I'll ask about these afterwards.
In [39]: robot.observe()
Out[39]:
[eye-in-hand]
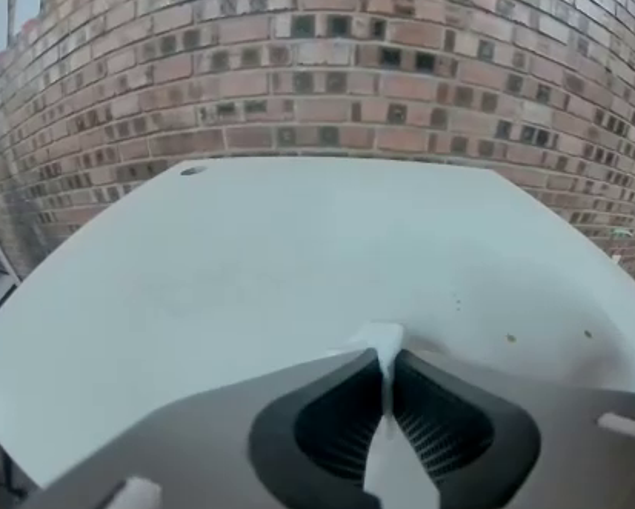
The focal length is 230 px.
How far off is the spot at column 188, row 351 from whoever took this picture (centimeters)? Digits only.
15.5
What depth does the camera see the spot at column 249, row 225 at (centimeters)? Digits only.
28.5
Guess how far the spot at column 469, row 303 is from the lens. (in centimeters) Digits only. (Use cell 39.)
15.9
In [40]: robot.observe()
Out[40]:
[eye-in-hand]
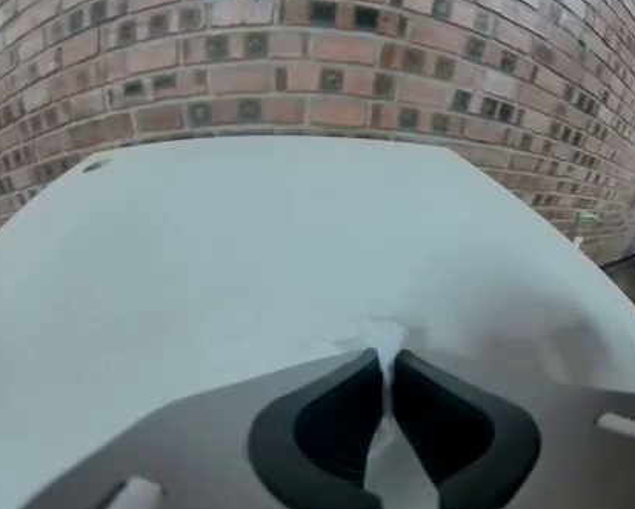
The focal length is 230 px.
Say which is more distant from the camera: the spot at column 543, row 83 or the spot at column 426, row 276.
spot at column 543, row 83
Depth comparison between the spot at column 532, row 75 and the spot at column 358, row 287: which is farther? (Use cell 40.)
spot at column 532, row 75
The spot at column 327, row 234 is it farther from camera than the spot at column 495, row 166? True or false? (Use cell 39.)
false
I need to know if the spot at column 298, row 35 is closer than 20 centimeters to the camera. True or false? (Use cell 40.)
false
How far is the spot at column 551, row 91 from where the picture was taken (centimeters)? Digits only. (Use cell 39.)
30.9
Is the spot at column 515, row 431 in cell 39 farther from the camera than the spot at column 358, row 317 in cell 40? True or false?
false
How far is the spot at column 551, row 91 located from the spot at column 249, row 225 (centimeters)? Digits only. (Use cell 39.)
75.8
